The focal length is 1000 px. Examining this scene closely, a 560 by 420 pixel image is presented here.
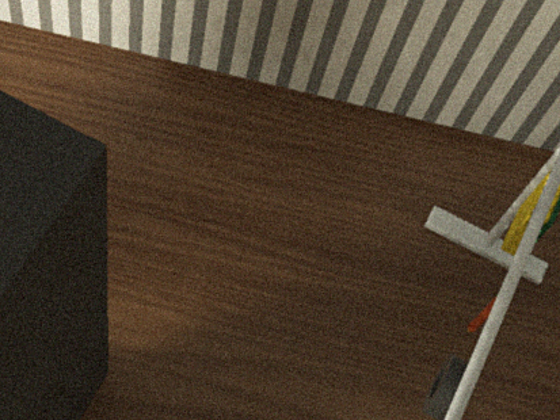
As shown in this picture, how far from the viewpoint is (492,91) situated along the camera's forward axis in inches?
50.61

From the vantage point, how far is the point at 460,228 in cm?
129.1

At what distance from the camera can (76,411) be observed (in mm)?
1076

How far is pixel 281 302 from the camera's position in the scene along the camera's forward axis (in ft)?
4.009

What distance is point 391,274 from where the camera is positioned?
49.66 inches

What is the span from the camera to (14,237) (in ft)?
2.081

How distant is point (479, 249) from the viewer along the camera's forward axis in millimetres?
1283

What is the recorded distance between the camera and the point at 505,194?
52.68 inches

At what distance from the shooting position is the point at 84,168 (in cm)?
66.3
